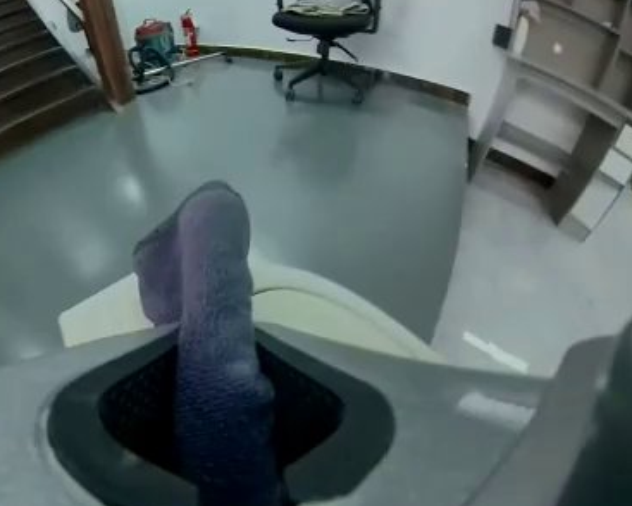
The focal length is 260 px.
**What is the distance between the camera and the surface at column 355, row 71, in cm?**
The surface at column 355, row 71 is at a depth of 166.1 cm.

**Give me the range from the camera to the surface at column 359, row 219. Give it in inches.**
The distance between the lens and the surface at column 359, row 219 is 30.9 in.

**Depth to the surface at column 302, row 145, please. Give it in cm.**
Looking through the camera, the surface at column 302, row 145 is about 100.3 cm away.

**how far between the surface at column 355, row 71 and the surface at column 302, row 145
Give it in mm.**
The straight-line distance between the surface at column 355, row 71 and the surface at column 302, row 145 is 1144 mm.

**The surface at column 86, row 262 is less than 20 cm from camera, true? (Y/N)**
N

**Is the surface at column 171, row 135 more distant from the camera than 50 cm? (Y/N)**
Y

